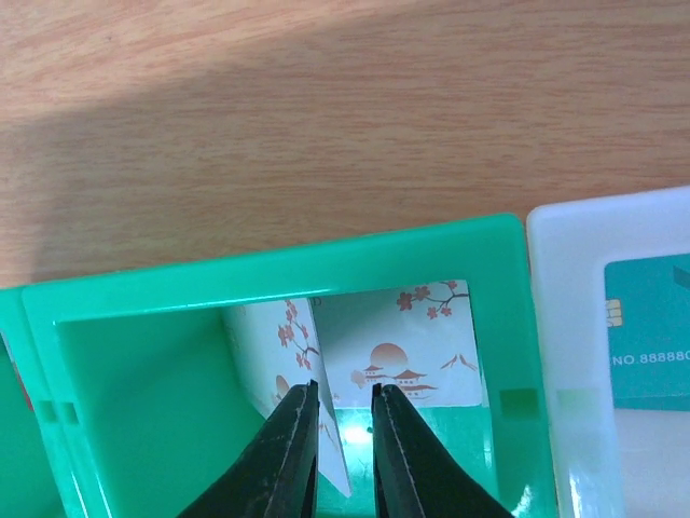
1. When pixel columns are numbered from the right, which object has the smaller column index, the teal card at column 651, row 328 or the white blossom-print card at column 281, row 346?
the teal card
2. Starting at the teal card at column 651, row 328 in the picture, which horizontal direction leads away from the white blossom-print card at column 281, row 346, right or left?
right
